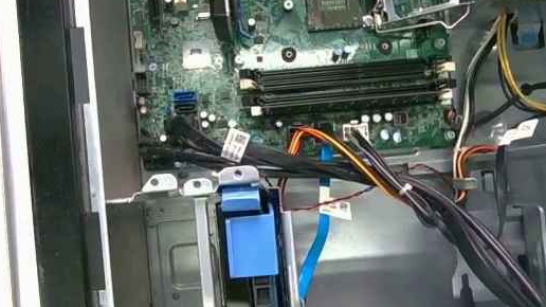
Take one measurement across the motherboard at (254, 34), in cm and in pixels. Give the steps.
Physical size ≈ 24.4 cm
Opposite edges: (132, 34), (447, 34)
Apparent size = 447 - 132 = 315 px
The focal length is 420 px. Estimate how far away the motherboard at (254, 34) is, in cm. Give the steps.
Depth = focal length · physical size / apparent size = 420 · 24.4 / 315 = 32.5 cm
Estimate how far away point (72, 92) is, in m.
0.17
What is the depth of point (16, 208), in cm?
34.0
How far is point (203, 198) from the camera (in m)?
0.18
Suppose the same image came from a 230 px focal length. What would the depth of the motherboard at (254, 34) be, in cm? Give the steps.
Depth = focal length · physical size / apparent size = 230 · 24.4 / 315 = 17.8 cm
